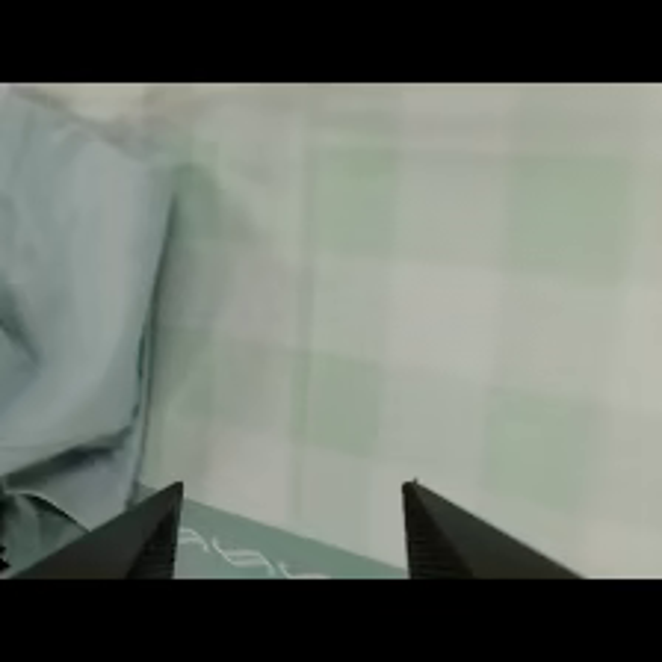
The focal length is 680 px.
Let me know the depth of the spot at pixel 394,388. 279 mm
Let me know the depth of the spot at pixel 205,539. 335 mm
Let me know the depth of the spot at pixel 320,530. 304 mm
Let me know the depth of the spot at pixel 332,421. 294 mm
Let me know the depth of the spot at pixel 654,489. 238 mm
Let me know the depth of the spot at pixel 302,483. 305 mm
